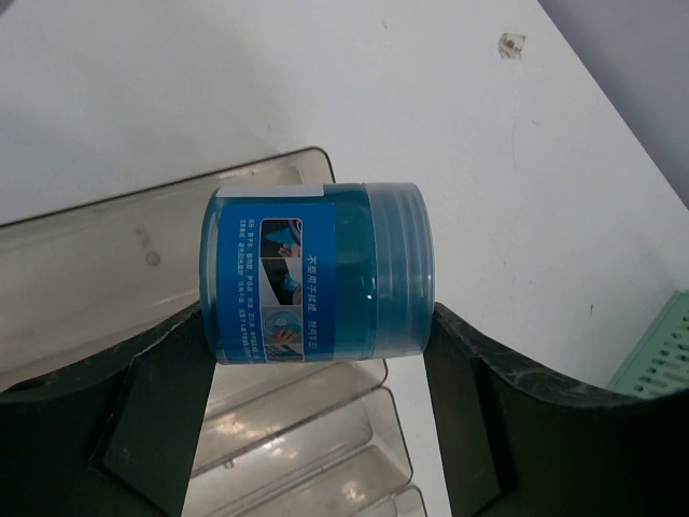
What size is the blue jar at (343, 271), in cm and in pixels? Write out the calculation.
Real size ≈ 6.9 cm
Endpoints: (201, 275), (433, 269)
Size in pixels = √((433 − 201)² + (275 − 269)²) = 232 px
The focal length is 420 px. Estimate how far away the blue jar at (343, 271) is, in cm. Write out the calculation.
Depth = focal length × real size / size in pixels = 420 × 6.9 / 232 = 12.5 cm
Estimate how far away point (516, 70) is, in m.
0.368
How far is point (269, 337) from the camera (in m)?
0.125
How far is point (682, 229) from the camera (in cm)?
46.8
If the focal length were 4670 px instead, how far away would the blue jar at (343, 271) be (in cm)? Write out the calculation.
Depth = focal length × real size / size in pixels = 4670 × 6.9 / 232 = 138.9 cm
